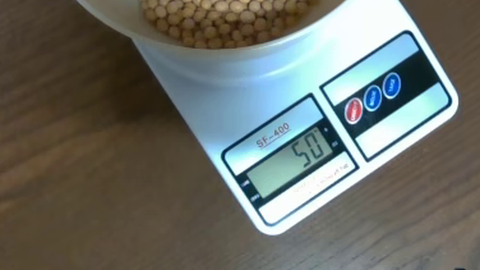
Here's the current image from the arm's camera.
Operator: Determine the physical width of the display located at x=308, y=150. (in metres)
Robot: 0.019 metres.
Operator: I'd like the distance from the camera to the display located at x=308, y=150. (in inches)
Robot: 10.0 inches.
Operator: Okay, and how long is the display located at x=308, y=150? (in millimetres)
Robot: 51 millimetres.
